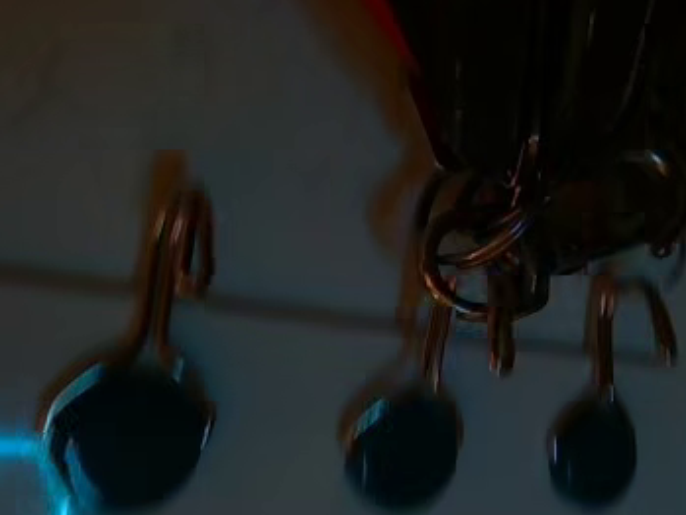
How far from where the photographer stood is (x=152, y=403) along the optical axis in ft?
0.356

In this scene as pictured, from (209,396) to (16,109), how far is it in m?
0.043

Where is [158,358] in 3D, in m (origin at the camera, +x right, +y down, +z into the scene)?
(-0.023, 0.013, 0.106)

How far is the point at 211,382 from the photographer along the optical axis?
11.1 cm

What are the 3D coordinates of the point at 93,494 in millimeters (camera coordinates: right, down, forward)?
(-32, 31, 109)

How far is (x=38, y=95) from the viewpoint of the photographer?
0.331 ft

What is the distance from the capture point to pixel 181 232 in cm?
10.0

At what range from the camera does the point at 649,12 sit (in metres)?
0.064

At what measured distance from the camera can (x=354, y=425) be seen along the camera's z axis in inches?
4.44

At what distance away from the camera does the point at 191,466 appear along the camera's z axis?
113 mm

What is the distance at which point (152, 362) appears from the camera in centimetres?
10.6
